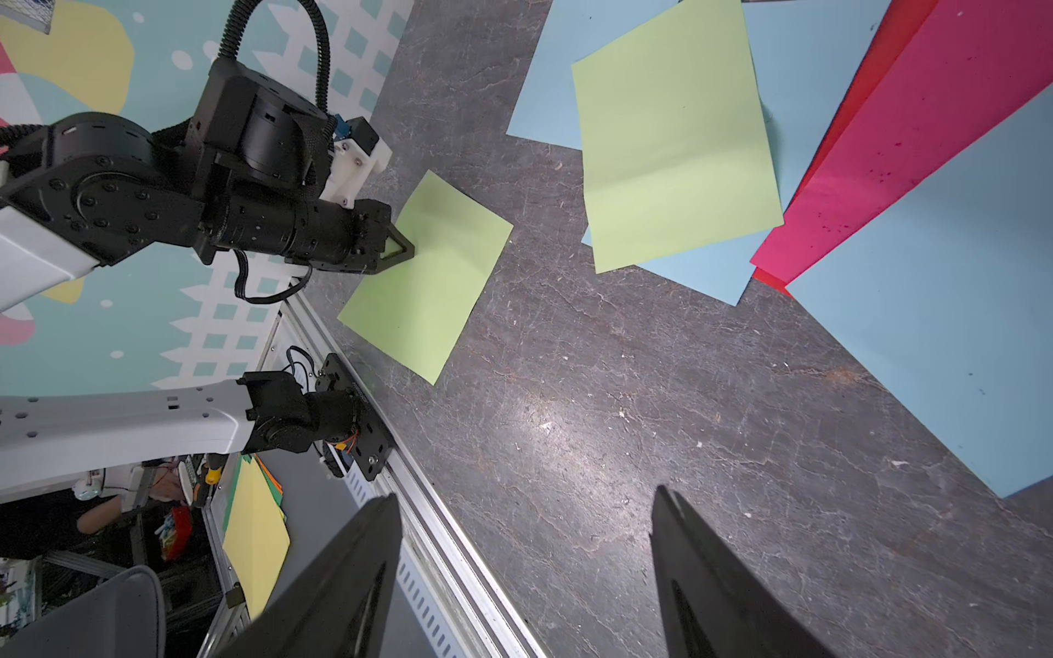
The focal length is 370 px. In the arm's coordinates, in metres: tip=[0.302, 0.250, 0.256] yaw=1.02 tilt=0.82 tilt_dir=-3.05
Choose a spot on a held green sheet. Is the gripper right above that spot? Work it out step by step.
Held green sheet: pixel (426, 278)
Going straight down, the gripper lands at: (684, 432)
Error right in the image ≈ -0.306 m
Error up in the image ≈ 0.163 m
Image right, in the arm's axes = (cos(yaw), sin(yaw)) = (cos(1.02), sin(1.02)) = (0.523, 0.852)
Image up, in the arm's axes = (-sin(yaw), cos(yaw)) = (-0.852, 0.523)
Move = error right × image right + error up × image up = -0.306 × (0.523, 0.852) + 0.163 × (-0.852, 0.523) = (-0.299, -0.175) m
Target = tip + move = (0.302, 0.250) + (-0.299, -0.175) = (0.003, 0.075) m
Distance to move = √((-0.299)² + (-0.175)²) = 0.346 m
Lined up (within 0.02 m)? 0.346 ≥ 0.02, so no
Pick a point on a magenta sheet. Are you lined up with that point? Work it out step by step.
Magenta sheet: pixel (912, 143)
Going straight down, the gripper lands at: (684, 432)
Error right in the image ≈ 0.150 m
Error up in the image ≈ 0.180 m
Image right, in the arm's axes = (cos(yaw), sin(yaw)) = (cos(1.02), sin(1.02)) = (0.523, 0.852)
Image up, in the arm's axes = (-sin(yaw), cos(yaw)) = (-0.852, 0.523)
Move = error right × image right + error up × image up = 0.150 × (0.523, 0.852) + 0.180 × (-0.852, 0.523) = (-0.075, 0.222) m
Target = tip + move = (0.302, 0.250) + (-0.075, 0.222) = (0.227, 0.472) m
Distance to move = √((-0.075)² + 0.222²) = 0.234 m
Lined up (within 0.02 m)? 0.234 ≥ 0.02, so no
